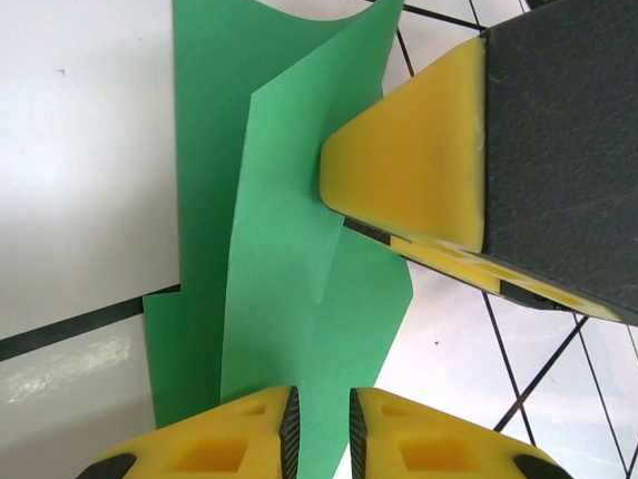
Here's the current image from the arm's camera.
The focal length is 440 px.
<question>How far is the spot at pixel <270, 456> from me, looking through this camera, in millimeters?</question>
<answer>Approximately 64 millimeters.</answer>
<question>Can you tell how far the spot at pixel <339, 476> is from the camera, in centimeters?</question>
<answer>I'd say 12.8 centimeters.</answer>
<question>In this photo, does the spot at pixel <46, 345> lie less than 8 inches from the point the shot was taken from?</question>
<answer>yes</answer>
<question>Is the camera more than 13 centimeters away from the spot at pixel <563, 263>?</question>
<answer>no</answer>
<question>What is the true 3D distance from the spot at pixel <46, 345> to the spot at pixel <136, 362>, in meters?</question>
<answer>Roughly 0.019 meters in a straight line.</answer>
